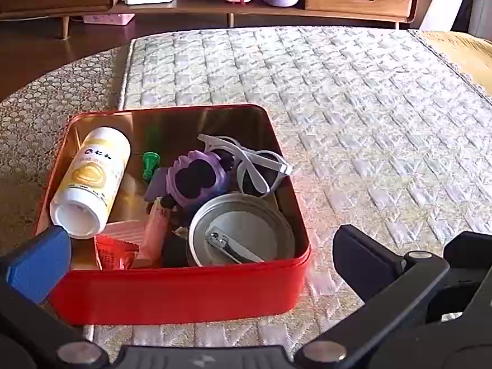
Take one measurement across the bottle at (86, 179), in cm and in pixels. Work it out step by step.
True size ≈ 4.4 cm
Edge pixels: (67, 170), (117, 195)
Size in the image = √((117 - 67)² + (195 - 170)²) = 56 px
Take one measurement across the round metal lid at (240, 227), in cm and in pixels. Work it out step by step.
True size ≈ 7.2 cm
Edge pixels: (189, 231), (289, 225)
Size in the image = √((289 - 189)² + (231 - 225)²) = 100 px
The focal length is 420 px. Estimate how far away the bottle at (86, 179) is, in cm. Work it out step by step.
Distance from the camera = focal length · true size / size in the image = 420 · 4.4 / 56 = 33.0 cm
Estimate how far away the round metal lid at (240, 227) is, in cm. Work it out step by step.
Distance from the camera = focal length · true size / size in the image = 420 · 7.2 / 100 = 30.2 cm
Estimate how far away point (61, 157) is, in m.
0.333
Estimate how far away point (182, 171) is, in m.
0.326
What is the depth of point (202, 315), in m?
0.265
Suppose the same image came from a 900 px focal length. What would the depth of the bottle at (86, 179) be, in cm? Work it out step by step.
Distance from the camera = focal length · true size / size in the image = 900 · 4.4 / 56 = 70.7 cm
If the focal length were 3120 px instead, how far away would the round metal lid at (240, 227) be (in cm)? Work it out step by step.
Distance from the camera = focal length · true size / size in the image = 3120 · 7.2 / 100 = 224.6 cm
